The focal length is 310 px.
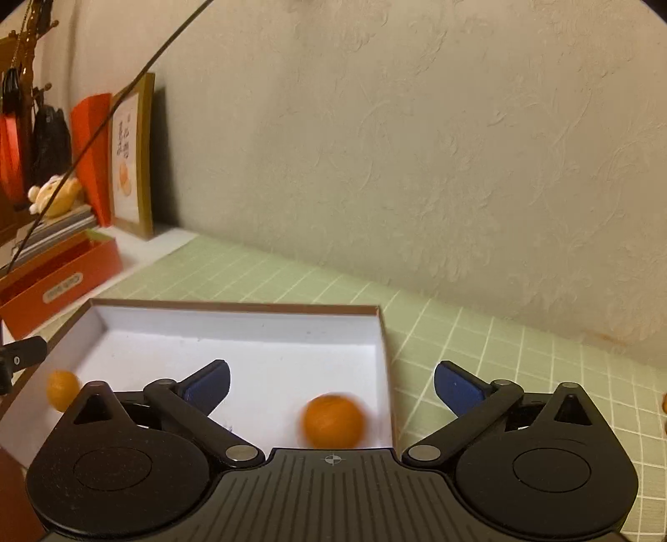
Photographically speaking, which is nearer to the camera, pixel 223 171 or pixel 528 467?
pixel 528 467

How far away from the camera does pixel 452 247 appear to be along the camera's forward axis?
0.33 metres

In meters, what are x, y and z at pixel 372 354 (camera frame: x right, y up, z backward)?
(0.038, -0.059, -0.271)

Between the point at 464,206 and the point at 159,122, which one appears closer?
the point at 464,206

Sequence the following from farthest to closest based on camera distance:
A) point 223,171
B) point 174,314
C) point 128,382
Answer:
point 223,171, point 174,314, point 128,382

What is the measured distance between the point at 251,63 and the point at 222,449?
46.6 cm

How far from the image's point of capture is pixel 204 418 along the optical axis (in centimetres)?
7.1

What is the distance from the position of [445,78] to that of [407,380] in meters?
0.29

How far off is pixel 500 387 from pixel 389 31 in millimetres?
347

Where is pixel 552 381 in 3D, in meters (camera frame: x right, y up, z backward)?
(0.206, -0.087, -0.225)

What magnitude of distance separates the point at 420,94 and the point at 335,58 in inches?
4.43

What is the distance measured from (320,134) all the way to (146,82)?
39.8cm

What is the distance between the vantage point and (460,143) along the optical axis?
0.899 ft

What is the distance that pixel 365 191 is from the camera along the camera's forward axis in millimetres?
360

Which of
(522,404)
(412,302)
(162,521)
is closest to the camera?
(162,521)

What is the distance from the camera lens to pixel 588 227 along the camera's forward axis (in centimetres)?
23.1

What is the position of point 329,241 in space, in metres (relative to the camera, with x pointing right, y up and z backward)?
(0.000, 0.063, -0.421)

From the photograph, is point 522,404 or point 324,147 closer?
point 522,404

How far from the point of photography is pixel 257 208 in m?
0.47

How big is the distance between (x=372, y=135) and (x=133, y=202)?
20.38 inches

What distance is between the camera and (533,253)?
0.916 ft

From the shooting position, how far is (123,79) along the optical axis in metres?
0.53

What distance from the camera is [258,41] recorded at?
32.6 cm
